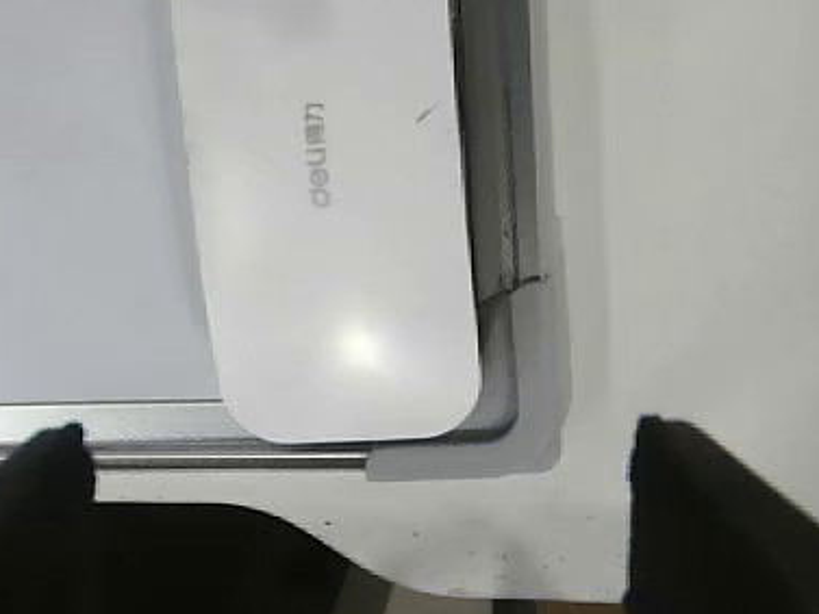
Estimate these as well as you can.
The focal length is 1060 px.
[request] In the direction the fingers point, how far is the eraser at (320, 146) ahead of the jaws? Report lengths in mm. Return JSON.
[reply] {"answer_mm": 132}
